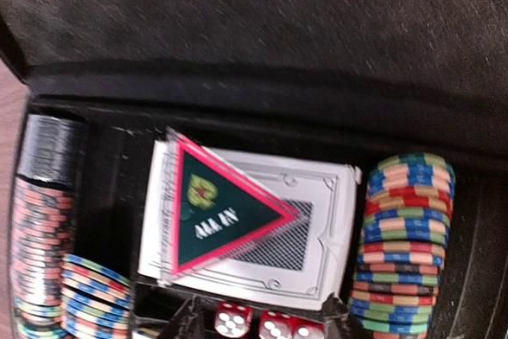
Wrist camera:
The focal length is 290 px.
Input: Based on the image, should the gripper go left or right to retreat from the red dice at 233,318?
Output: right
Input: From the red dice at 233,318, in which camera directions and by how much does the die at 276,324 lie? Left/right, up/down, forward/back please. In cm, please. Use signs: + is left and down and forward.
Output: [-2.0, +0.2, -0.3]
